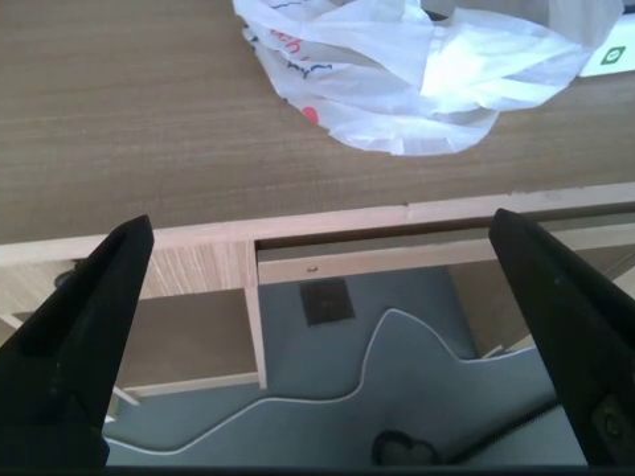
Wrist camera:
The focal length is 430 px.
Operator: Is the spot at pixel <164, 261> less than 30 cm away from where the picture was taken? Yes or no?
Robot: no
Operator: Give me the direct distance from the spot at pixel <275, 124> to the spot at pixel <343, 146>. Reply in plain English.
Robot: Around 6.3 cm, point to point.
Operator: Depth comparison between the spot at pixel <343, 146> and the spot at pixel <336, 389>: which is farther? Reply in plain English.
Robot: The farther one is the spot at pixel <336, 389>.
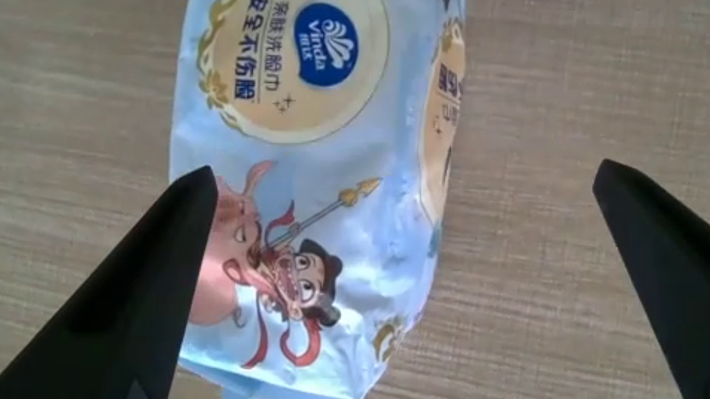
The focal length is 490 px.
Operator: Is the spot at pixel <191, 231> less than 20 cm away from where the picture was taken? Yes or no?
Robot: yes
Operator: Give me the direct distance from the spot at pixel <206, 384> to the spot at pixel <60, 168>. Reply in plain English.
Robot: Around 14.9 cm, point to point.
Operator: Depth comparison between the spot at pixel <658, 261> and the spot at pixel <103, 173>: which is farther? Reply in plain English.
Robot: The farther one is the spot at pixel <103, 173>.
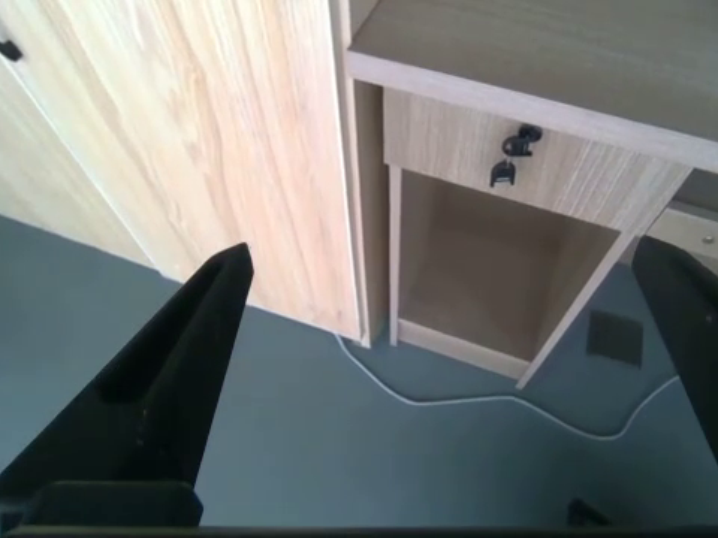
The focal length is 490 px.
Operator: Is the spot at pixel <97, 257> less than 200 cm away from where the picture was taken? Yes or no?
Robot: yes
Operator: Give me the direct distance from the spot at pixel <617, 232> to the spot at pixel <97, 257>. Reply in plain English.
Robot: Around 113.5 cm, point to point.
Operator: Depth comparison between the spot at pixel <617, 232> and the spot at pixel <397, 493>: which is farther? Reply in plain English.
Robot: The farther one is the spot at pixel <397, 493>.
